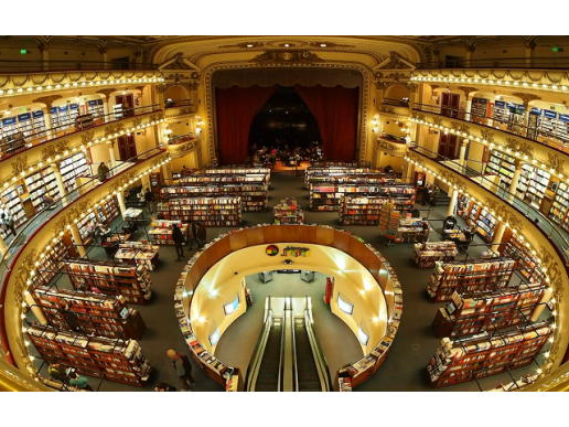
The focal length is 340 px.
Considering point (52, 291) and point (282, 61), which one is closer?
point (52, 291)

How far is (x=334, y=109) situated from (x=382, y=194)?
24.9 feet

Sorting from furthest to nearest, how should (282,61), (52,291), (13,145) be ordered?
(282,61), (13,145), (52,291)

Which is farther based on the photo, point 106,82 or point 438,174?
point 438,174

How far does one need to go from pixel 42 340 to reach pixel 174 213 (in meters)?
6.41

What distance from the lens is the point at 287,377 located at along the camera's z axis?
11.2 m

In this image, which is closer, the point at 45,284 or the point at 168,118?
the point at 45,284

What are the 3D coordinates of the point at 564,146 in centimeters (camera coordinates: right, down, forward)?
(753, -181, 924)

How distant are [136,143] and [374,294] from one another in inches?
495

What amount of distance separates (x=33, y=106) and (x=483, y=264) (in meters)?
15.0

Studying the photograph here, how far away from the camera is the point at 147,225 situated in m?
13.4

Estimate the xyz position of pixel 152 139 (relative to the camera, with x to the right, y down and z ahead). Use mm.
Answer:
(-6242, -3499, 16360)

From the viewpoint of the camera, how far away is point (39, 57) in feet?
37.4

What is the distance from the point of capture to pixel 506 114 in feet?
42.7

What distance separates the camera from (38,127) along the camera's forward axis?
37.3 ft

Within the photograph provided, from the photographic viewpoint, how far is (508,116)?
42.0 ft

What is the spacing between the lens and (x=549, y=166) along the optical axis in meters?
9.24

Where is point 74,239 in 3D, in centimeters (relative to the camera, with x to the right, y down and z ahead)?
(-712, 90, 1172)

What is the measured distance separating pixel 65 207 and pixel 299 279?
10314mm

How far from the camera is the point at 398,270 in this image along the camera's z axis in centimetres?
1072

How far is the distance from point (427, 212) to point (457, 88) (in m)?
5.36

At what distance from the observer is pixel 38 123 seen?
12.0 m

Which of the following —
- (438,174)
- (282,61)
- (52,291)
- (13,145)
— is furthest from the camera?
(282,61)
